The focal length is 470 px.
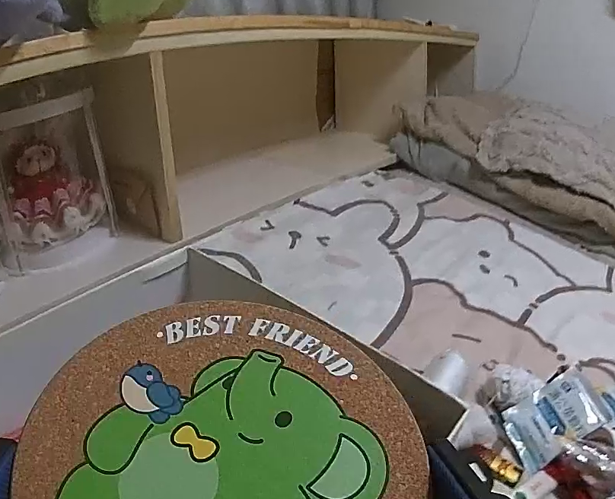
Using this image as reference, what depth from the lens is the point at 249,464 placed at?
0.298ft

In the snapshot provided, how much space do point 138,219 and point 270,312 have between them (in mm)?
545

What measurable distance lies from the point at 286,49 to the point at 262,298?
0.82m

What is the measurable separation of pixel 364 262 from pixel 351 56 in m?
0.67

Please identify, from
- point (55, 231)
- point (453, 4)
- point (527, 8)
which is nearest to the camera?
point (55, 231)

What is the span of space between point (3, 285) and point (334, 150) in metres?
0.71

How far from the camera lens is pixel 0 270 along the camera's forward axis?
1.642 ft

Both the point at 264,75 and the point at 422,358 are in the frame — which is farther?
the point at 264,75

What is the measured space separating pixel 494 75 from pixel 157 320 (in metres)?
1.35

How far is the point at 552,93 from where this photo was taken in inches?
43.84

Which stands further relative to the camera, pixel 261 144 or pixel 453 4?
pixel 453 4

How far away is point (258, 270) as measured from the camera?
1.917ft

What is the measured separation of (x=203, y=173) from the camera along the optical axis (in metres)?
0.86

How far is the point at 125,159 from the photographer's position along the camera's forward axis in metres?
0.58

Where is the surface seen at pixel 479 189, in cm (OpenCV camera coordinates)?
(33.6, -12.1, 87.0)

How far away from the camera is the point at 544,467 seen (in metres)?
0.36

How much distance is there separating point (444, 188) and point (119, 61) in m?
0.63

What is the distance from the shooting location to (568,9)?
98.8 centimetres

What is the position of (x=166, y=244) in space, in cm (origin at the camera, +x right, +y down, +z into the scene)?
(-18.2, -0.8, 59.1)

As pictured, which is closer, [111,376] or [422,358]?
[111,376]

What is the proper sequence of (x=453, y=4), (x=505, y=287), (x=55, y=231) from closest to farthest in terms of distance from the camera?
(x=55, y=231)
(x=505, y=287)
(x=453, y=4)

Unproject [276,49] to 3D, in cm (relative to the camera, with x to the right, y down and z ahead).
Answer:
(-5.3, -44.7, 98.1)

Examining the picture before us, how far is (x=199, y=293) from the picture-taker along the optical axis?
0.40 metres
